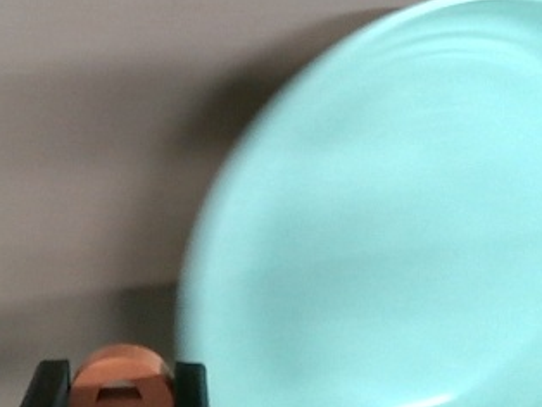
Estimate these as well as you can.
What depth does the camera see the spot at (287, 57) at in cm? 21.9 centimeters
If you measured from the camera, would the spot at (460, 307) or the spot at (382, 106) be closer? the spot at (382, 106)
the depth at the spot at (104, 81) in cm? 20.0 centimeters
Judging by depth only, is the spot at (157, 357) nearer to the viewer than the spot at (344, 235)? yes
